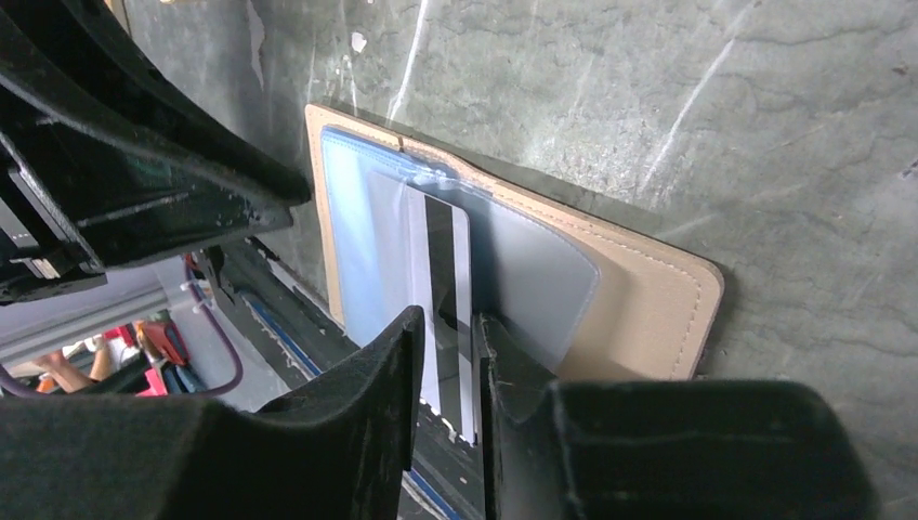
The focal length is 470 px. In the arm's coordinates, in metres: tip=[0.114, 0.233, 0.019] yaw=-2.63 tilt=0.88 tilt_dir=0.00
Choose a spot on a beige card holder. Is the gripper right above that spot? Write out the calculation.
Beige card holder: pixel (645, 325)
Spot straight below the gripper: (449, 316)
Gap right in the image ≈ 0.058 m
Gap up in the image ≈ 0.023 m
Image right, in the arm's axes = (cos(yaw), sin(yaw)) = (cos(-2.63), sin(-2.63)) = (-0.872, -0.490)
Image up, in the arm's axes = (-sin(yaw), cos(yaw)) = (0.490, -0.872)
Move = gap right × image right + gap up × image up = 0.058 × (-0.872, -0.490) + 0.023 × (0.490, -0.872) = (-0.039, -0.048) m
Goal = tip + move = (0.114, 0.233) + (-0.039, -0.048) = (0.075, 0.185) m
Length of the move = √((-0.039)² + (-0.048)²) = 0.062 m
Lined up (within 0.02 m)? 0.062 ≥ 0.02, so no
